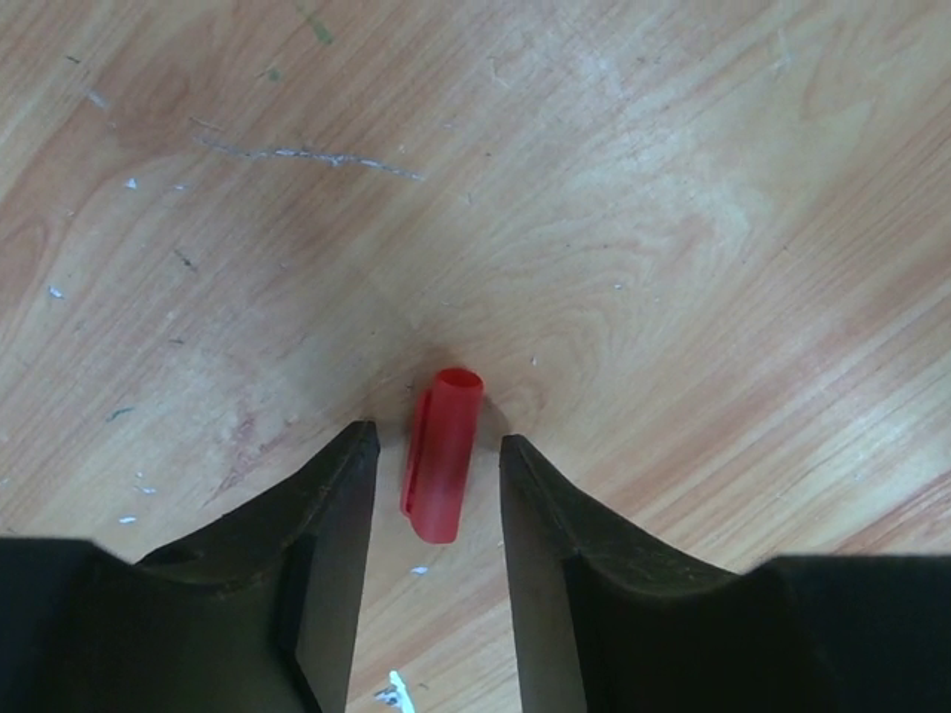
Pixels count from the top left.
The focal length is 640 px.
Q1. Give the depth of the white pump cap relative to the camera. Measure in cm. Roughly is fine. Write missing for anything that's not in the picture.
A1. missing

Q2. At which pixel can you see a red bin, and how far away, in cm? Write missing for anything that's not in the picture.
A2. missing

